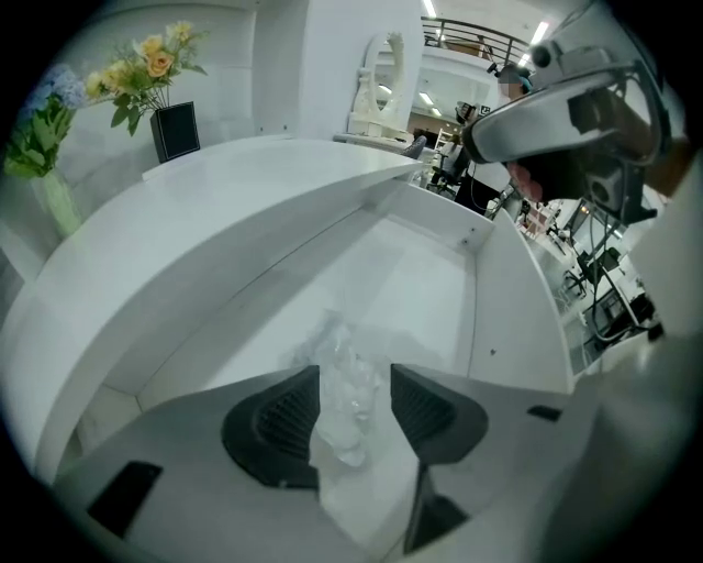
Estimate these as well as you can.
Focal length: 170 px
> What's the distance from my viewpoint to the open white desk drawer at column 434, row 286 (cm)? A rough figure will do.
24 cm
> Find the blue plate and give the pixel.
I don't see the blue plate anywhere in the frame.
